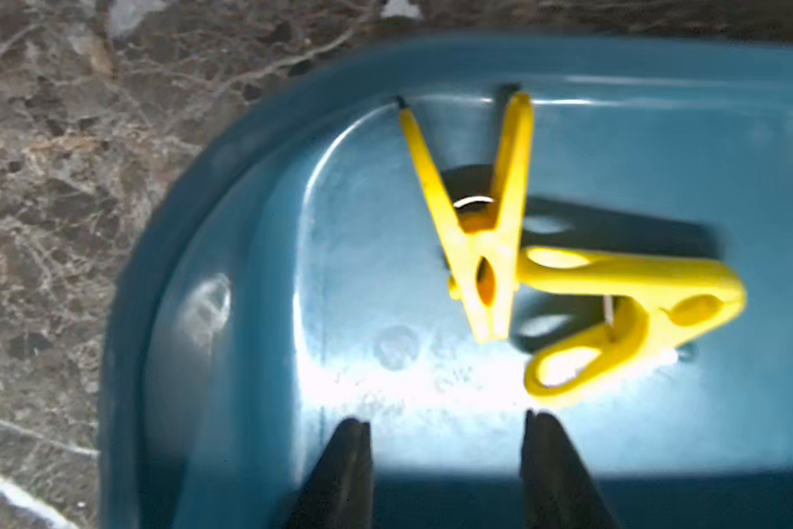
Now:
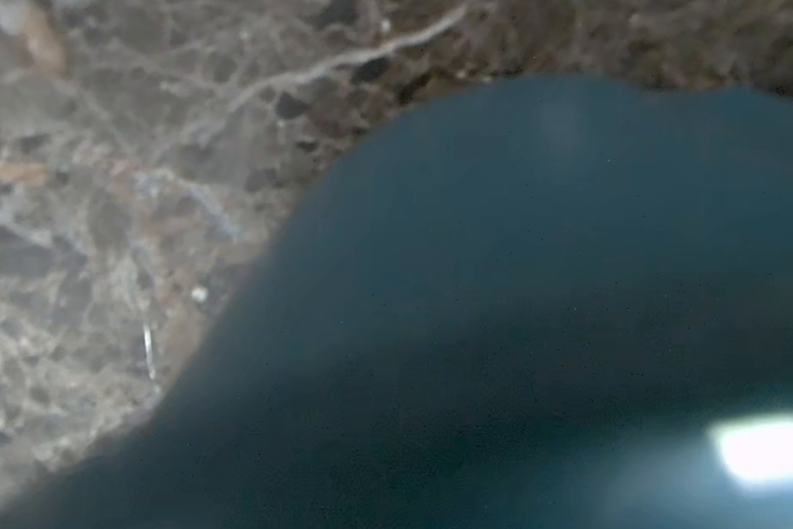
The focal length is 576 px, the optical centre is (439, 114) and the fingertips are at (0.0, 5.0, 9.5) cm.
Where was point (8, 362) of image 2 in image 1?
[55, 282]
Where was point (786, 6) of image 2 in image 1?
[530, 22]
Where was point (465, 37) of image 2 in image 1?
[353, 46]
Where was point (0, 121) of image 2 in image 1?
[68, 110]
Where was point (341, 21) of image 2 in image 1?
[281, 40]
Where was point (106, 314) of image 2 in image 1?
[128, 240]
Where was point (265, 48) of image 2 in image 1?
[236, 57]
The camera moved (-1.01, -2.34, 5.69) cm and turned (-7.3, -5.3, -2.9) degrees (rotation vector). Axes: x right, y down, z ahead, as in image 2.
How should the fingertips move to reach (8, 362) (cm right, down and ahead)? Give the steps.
Match in image 1: (55, 282)
Lens distortion: small
Corrected for the turn = (55, 282) rotated by (7.3, 5.3, 2.9) degrees = (131, 181)
Shift in y = 181 - 362 = -181 px
Pixels from centre = 181 - 114 = 67 px
Depth = (focal length · move down - pixels from centre · move ahead) / shift = (576 · (-2.34) - 67 · 5.69) / (-181) = (-1347.84 - 381.23) / (-181) = -1729.07 / (-181) = 9.6 cm
Right of the camera ≈ -7.2 cm
Down from the camera ≈ 3.9 cm
From the fingertips = (right, down, depth) - fingertips = (-7.2, 3.9, 9.6) - (0.0, 5.0, 9.5) = (-7.2, -1.1, 0.1) cm
If I closed now, would that point be between the fingertips? no
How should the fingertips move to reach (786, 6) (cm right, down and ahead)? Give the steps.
Match in image 1: (530, 22)
Lens distortion: small
Corrected for the turn = (530, 22) rotated by (7.3, 5.3, 2.9) degrees = (596, -52)
Shift in x = 596 - 786 = -190 px
Pixels from centre = 596 - 439 = 157 px
Depth = (focal length · move right - pixels from centre · move ahead) / shift = (576 · (-1.01) - 157 · 5.69) / (-190) = (-581.76 - 893.33) / (-190) = -1475.09 / (-190) = 7.8 cm
Right of the camera = (x - centre x) · depth / focal length = (786 - 439) · 7.8 / 576 = 4.7 cm
Down from the camera = (y - centre y) · depth / focal length = (6 - 114) · 7.8 / 576 = -1.5 cm
From the fingertips = (right, down, depth) - fingertips = (4.7, -1.5, 7.8) - (0.0, 5.0, 9.5) = (4.7, -6.5, -1.7) cm
If I closed now, would that point be between the fingertips? no
